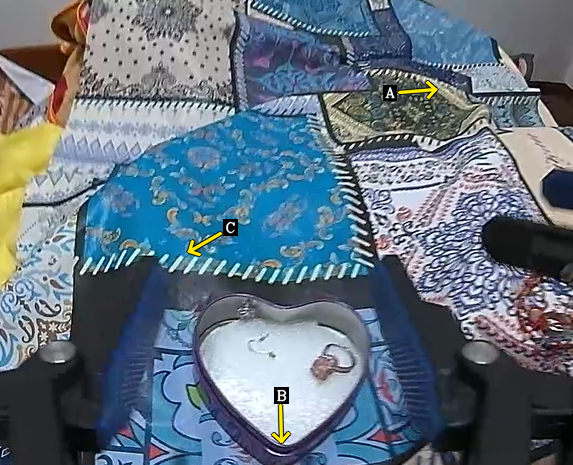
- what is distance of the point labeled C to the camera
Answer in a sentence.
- The camera is 30.7 cm from the point labeled C.
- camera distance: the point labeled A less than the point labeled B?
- Nope
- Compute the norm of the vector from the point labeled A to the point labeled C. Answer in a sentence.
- I get 44.6 cm.
